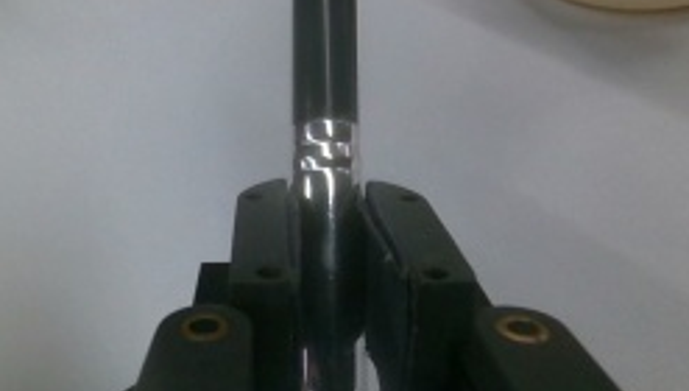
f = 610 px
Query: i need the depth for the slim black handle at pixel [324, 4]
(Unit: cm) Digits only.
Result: 9.3
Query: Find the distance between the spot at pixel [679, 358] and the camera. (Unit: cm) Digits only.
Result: 15.9
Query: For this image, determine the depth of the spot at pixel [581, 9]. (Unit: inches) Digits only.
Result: 8.7
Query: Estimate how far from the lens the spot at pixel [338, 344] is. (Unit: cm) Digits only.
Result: 9.0
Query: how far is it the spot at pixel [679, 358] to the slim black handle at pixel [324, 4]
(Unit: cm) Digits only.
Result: 12.8
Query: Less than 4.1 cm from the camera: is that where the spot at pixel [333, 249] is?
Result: no
